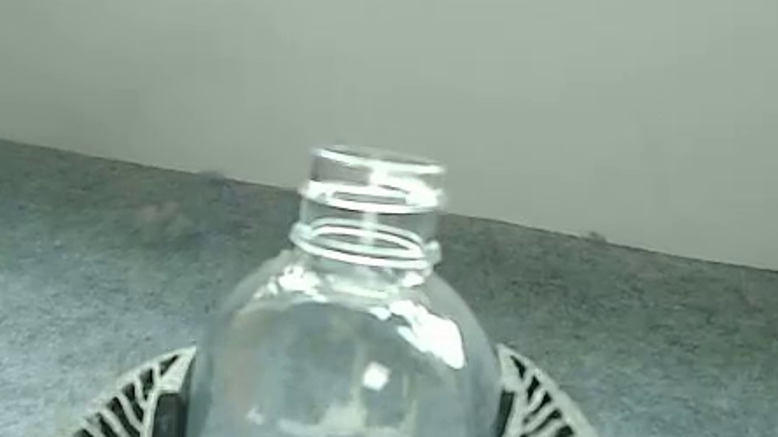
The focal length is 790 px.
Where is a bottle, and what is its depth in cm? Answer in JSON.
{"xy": [343, 406], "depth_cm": 11.3}
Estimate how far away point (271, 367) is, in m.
0.117
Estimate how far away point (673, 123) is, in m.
0.423
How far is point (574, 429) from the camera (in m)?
0.108
